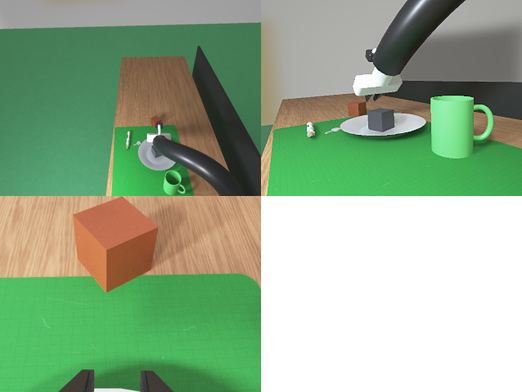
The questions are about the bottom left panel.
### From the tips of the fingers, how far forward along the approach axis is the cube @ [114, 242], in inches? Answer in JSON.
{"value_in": 4.4}

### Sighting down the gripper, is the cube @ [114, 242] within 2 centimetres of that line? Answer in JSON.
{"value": false}

